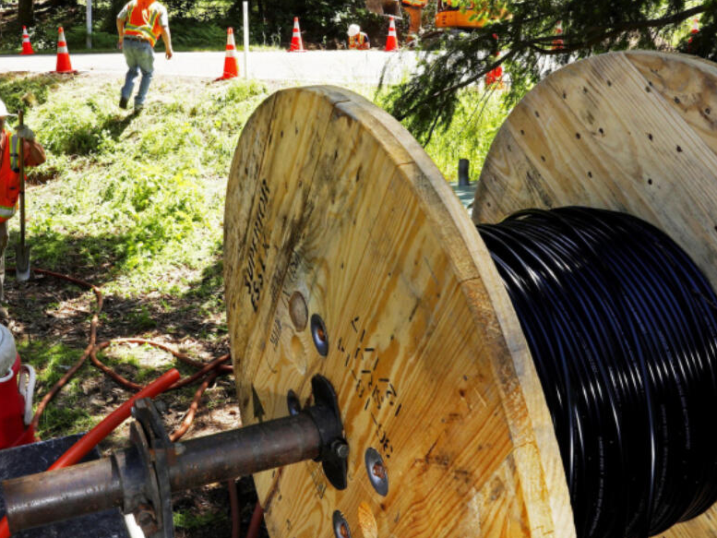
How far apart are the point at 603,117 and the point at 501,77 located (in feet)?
11.8

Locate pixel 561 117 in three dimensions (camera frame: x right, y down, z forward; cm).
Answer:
(60, -45, 250)

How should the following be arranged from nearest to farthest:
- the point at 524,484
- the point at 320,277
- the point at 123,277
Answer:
the point at 524,484 → the point at 320,277 → the point at 123,277

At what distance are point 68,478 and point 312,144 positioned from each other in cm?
92

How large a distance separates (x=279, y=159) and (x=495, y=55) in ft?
11.1

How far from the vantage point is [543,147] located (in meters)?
2.59

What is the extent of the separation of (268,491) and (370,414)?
96 centimetres

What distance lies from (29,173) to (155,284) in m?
3.83

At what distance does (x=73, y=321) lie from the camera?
629cm

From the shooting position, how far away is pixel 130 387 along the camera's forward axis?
515cm

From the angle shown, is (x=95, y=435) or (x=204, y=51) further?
(x=204, y=51)

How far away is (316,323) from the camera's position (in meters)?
1.99

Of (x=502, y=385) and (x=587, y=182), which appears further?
(x=587, y=182)

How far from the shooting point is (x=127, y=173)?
363 inches

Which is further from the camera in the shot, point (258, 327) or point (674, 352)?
point (258, 327)

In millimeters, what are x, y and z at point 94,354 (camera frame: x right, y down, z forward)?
(-1763, 574, 5463)

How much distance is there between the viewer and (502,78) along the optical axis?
594cm

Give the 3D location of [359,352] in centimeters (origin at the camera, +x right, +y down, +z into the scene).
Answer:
(0, 18, 178)

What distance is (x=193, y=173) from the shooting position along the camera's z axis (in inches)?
366

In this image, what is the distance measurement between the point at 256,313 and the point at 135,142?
8.38 meters

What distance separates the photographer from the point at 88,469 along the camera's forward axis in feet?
5.54

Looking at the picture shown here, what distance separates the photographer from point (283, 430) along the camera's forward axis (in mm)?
1872

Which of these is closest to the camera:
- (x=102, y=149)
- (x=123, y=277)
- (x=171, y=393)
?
(x=171, y=393)
